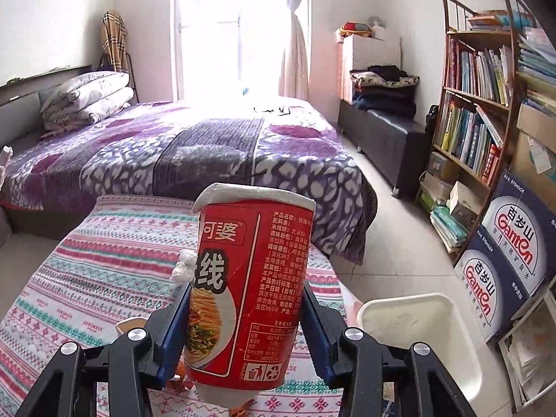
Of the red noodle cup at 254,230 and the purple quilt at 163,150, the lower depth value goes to the red noodle cup.
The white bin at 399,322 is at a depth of 35.9 cm.
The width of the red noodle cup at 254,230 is 4.6 cm.
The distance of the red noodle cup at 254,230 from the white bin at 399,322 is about 42.4 cm.
